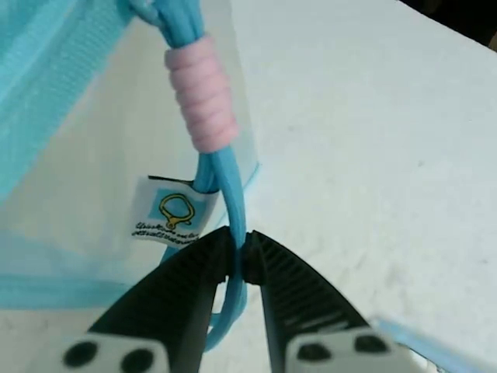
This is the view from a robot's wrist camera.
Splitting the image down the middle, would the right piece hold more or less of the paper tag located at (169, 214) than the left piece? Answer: Less.
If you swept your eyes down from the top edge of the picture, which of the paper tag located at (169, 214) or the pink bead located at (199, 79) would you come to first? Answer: The pink bead.
